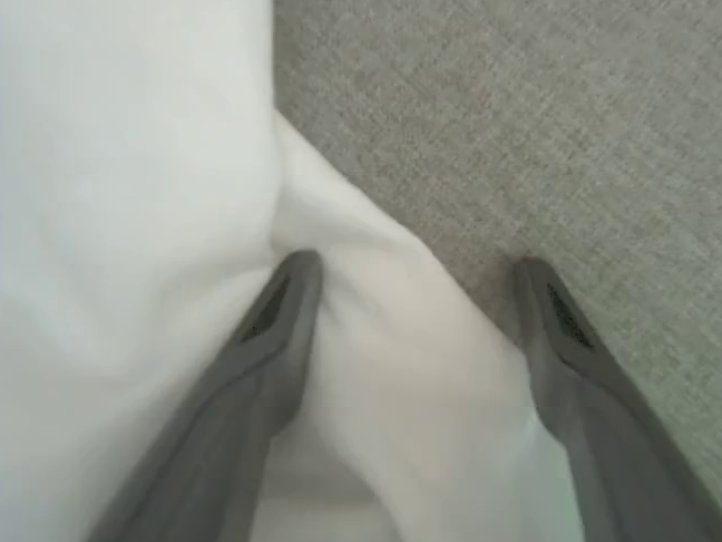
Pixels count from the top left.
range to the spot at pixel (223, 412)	7.4 cm
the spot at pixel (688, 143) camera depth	8.1 cm
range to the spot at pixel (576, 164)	8.6 cm
